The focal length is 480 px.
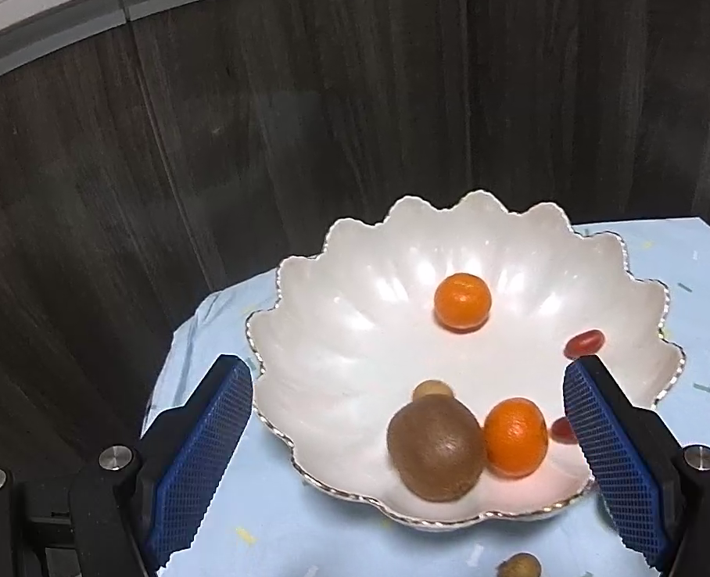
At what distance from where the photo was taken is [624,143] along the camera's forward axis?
48.9 cm

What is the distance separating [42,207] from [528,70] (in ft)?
1.910

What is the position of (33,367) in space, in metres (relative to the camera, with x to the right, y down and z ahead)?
(-0.345, 0.093, 0.427)

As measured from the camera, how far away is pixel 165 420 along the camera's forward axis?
0.300ft

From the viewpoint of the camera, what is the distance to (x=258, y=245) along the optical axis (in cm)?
54.9

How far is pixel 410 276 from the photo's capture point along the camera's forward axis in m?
0.399

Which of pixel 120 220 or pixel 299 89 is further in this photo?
pixel 299 89

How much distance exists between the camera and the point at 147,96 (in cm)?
39.0

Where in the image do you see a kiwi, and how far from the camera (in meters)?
[435,449], 0.241 meters

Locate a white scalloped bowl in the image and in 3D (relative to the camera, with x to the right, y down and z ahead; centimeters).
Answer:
(351,328), at (-0.3, 3.2, 37.5)

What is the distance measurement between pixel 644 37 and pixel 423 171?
0.360 meters

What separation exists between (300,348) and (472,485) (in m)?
0.157

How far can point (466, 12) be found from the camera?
0.569 meters

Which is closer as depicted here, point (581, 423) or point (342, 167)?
point (581, 423)

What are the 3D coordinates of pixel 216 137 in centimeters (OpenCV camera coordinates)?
(-14.3, -14.9, 45.6)

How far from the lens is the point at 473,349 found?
35.4 cm

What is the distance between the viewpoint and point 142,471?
0.253 feet

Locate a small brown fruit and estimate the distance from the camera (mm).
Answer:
[519,572], 214 mm

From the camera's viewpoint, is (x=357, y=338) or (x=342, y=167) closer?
(x=357, y=338)
